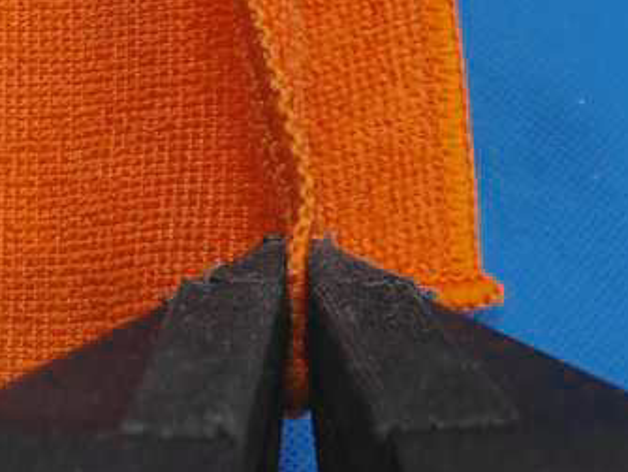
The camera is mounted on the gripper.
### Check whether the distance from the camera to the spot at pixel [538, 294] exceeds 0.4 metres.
No

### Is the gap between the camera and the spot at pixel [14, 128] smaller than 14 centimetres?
No

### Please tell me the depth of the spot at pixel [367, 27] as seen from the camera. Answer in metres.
Its depth is about 0.184 metres.

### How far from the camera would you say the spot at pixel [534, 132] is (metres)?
The camera is 0.201 metres from the spot at pixel [534, 132].

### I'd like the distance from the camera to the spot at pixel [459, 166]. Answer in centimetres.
I'd estimate 18.1 centimetres.

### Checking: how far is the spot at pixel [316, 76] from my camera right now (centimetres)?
About 18.3 centimetres from the camera.

